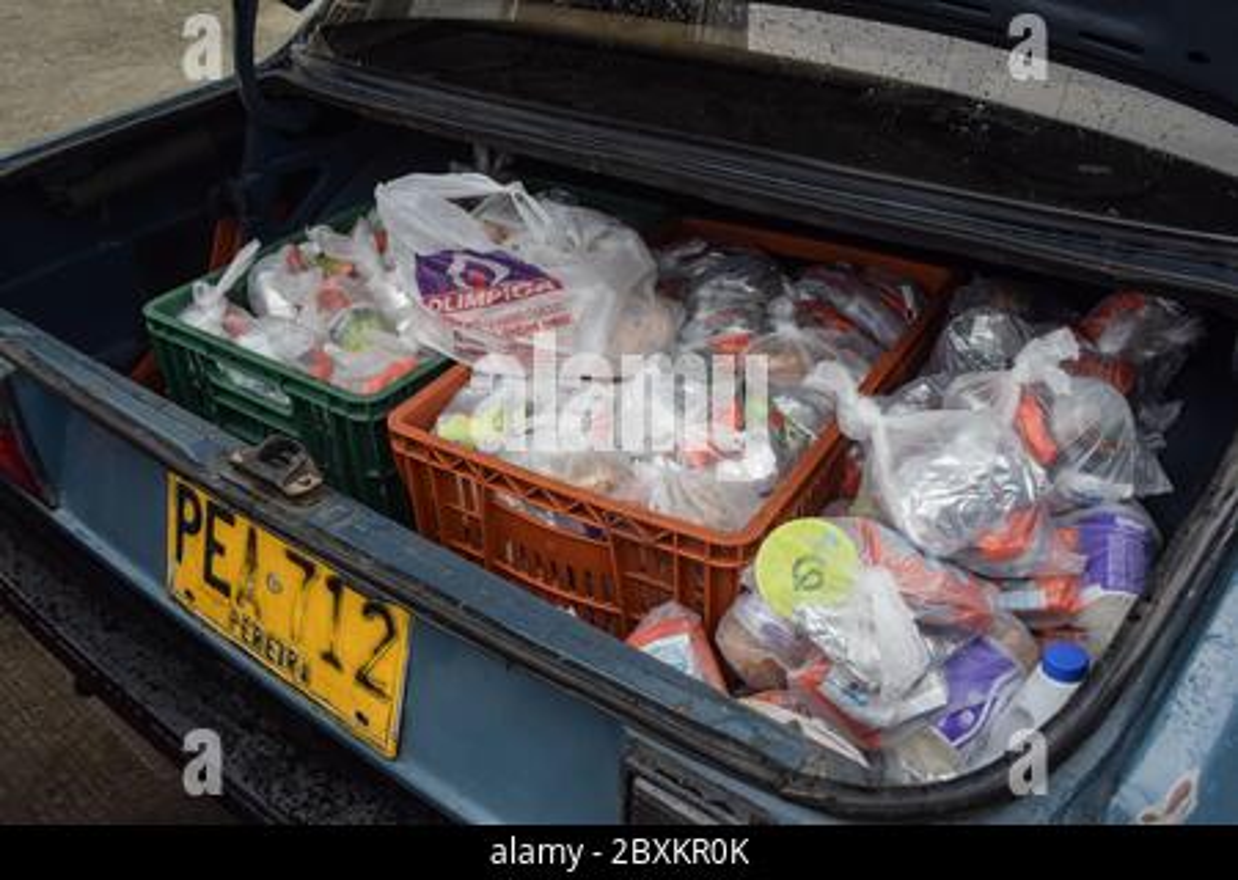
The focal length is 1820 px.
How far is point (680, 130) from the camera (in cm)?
211.4
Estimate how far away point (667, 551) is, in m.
1.857
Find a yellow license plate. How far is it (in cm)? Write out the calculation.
Location: (290, 614)
Endpoints: (169, 510), (400, 708)
Span in the image = √((400 − 169)² + (708 − 510)²) = 304 px
Physical span ≈ 31.0 cm
Distance = focal length × physical span / span in the image = 1820 × 31.0 / 304 = 185.6 cm
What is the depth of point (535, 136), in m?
2.179
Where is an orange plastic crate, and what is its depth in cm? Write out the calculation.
Location: (609, 529)
Endpoints: (455, 551), (934, 336)
Span in the image = √((934 − 455)² + (551 − 336)²) = 525 px
Physical span ≈ 56.3 cm
Distance = focal length × physical span / span in the image = 1820 × 56.3 / 525 = 195.2 cm
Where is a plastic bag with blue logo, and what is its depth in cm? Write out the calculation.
Location: (510, 268)
Endpoints: (383, 224), (645, 303)
Span in the image = √((645 − 383)² + (303 − 224)²) = 274 px
Physical span ≈ 32.9 cm
Distance = focal length × physical span / span in the image = 1820 × 32.9 / 274 = 218.5 cm
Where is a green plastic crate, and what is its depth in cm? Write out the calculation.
Location: (309, 400)
Endpoints: (182, 405), (661, 218)
Span in the image = √((661 − 182)² + (405 − 218)²) = 514 px
Physical span ≈ 60.7 cm
Distance = focal length × physical span / span in the image = 1820 × 60.7 / 514 = 214.9 cm
